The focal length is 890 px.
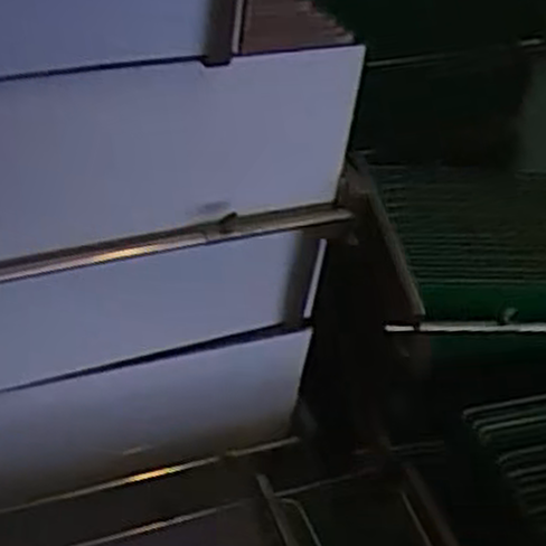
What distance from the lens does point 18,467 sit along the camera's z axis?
1.128 meters

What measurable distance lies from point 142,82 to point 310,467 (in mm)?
695

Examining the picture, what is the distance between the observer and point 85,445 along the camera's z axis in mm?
1159

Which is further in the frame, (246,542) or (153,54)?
(246,542)

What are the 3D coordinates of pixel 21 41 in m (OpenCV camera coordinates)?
(-0.202, -0.186, 0.706)

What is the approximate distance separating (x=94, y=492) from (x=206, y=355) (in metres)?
0.259

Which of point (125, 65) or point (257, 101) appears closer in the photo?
point (125, 65)

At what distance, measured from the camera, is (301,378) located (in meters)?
1.228

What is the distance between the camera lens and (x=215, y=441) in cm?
126.7

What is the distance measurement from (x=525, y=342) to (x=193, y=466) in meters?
0.475

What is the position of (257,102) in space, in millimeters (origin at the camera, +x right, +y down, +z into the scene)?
(-15, -170, 887)

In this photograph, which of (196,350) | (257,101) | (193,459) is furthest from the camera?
(193,459)

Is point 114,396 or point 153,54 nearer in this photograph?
point 153,54

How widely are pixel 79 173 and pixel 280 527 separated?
0.545 m

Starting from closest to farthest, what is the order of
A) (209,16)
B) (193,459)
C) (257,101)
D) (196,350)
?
(209,16) < (257,101) < (196,350) < (193,459)

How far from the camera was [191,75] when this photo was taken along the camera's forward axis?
0.826m

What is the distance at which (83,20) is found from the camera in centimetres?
72.1

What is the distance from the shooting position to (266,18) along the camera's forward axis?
3.177 ft

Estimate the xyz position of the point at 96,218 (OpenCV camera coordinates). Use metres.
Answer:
(-0.180, -0.056, 0.903)

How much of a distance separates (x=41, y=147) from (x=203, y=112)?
0.523ft

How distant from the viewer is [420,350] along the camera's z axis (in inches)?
45.82

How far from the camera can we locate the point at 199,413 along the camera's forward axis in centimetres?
121.7

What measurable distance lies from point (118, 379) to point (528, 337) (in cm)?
54.3
